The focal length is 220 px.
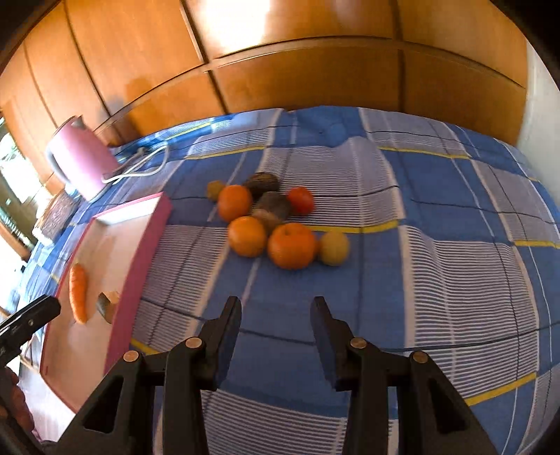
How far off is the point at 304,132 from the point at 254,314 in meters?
0.280

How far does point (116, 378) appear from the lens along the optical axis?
0.155 feet

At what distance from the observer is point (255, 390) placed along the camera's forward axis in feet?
0.410

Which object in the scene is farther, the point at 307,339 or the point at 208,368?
the point at 307,339

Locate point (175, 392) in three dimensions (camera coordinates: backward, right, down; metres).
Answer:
(-0.048, -0.030, 0.044)

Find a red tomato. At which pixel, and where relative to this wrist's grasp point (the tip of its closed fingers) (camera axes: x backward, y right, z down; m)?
(301, 200), offset (-0.073, 0.024, -0.078)

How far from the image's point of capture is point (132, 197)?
0.336 m

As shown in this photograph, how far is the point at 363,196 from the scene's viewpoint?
21.0cm

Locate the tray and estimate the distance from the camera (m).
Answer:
(140, 259), 0.201 m

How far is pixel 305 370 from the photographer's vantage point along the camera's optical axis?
12.8 cm

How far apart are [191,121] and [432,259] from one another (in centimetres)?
54.4

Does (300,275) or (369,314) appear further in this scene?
(300,275)

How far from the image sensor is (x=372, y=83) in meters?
0.298

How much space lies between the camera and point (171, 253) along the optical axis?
0.224m

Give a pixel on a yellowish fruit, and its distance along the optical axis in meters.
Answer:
(334, 247), 0.165 meters

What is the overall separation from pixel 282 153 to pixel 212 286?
0.212 meters

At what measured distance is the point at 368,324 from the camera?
136 mm

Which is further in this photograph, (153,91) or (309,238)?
(153,91)

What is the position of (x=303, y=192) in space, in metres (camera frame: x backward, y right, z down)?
(-0.203, 0.028, -0.050)

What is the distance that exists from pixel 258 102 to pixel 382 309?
444 mm
